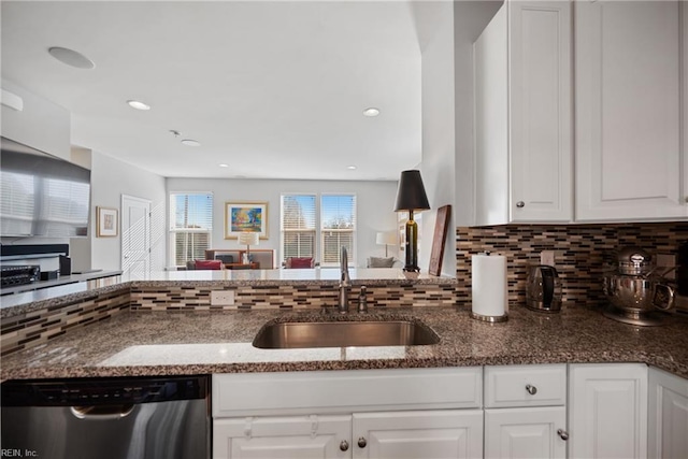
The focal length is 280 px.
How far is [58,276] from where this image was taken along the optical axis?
2973 millimetres

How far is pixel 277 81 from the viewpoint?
242 centimetres

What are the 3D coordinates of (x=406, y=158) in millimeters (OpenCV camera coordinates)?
(1079, -1217, 4840)

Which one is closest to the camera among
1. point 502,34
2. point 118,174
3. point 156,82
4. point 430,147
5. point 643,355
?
point 643,355

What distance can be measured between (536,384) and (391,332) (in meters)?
0.60

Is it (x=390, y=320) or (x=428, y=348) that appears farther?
(x=390, y=320)

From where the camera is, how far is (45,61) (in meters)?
2.14

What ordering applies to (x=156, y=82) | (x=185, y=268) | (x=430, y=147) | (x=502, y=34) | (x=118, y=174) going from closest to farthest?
(x=502, y=34) → (x=430, y=147) → (x=156, y=82) → (x=118, y=174) → (x=185, y=268)

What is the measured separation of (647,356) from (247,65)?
2.74 metres

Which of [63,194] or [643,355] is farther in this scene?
[63,194]

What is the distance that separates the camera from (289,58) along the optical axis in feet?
6.90

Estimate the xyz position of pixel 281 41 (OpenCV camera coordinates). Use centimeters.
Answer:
(-43, -127, 191)

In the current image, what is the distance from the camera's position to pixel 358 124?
133 inches

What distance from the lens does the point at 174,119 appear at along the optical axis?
3215 millimetres

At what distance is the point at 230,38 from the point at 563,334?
245 centimetres

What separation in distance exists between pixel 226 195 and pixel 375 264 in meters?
3.90

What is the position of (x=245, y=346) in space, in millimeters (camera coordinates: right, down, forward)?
(-352, 419, 1009)

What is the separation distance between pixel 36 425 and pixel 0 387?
5.9 inches

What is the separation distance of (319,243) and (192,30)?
5.27 meters

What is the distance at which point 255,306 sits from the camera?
146 cm

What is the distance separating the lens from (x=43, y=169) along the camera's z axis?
98.6 inches

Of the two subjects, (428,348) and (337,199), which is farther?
(337,199)

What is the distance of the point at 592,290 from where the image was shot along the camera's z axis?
1.55 m
